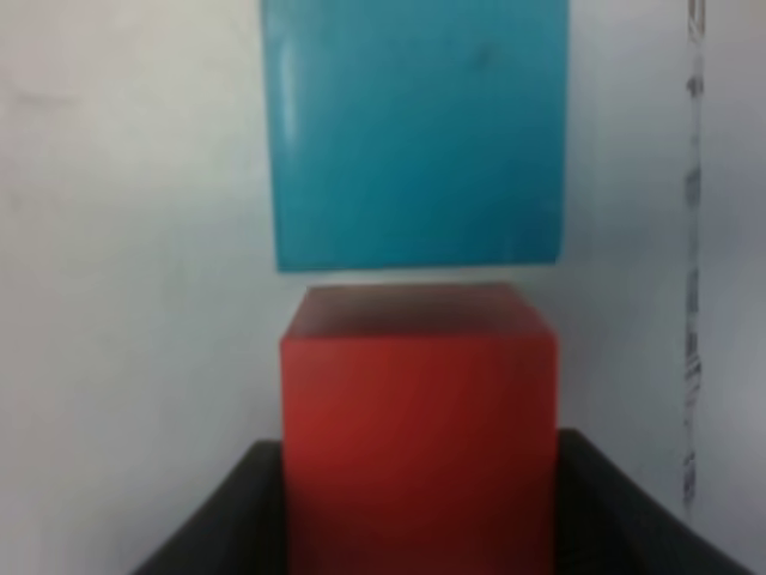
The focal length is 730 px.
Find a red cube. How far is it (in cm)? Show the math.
Location: (419, 419)
Edge pixels: (284, 430), (554, 430)
Size in pixels = 554 − 284 = 270 px
Real size ≈ 3.8 cm
Distance = focal length × real size / size in pixels = 730 × 3.8 / 270 = 10.3 cm
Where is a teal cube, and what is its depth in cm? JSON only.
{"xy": [418, 133], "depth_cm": 9.8}
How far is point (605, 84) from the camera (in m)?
0.132
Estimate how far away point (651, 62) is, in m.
0.132
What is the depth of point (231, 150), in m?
0.131
